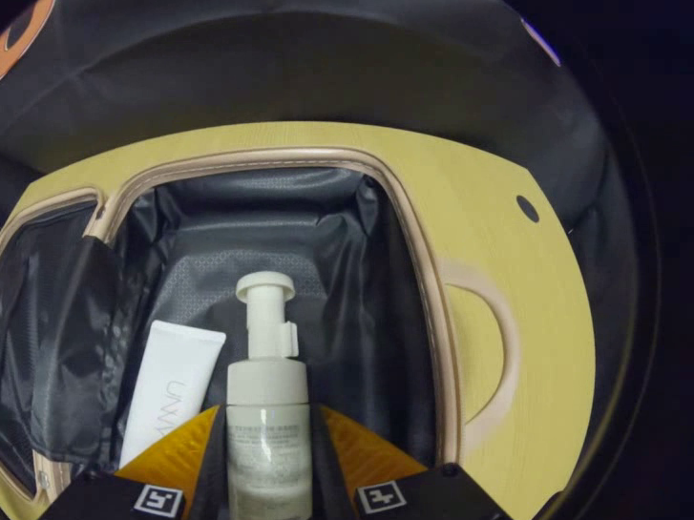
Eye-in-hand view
the white pump bottle seen at (267, 433) depth estimate (cm)	10.2
lens-to-spot at (517, 286) distance (cm)	30.9
front-most of the spot at (397, 486), the spot at (120, 497)	spot at (120, 497)
more distant: the spot at (309, 109) or the spot at (466, 316)	spot at (309, 109)
far object the spot at (334, 135) vs the spot at (256, 176)	spot at (334, 135)
